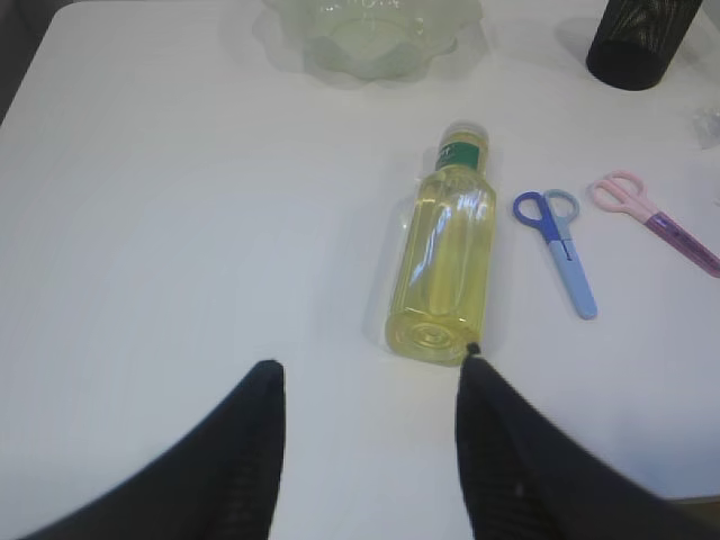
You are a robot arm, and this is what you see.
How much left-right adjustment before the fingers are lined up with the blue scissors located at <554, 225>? Right 152 mm.
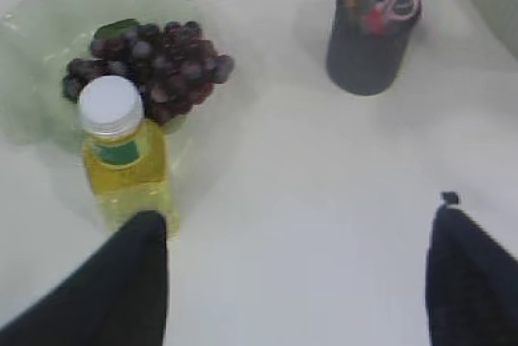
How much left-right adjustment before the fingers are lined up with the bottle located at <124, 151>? Left 119 mm.
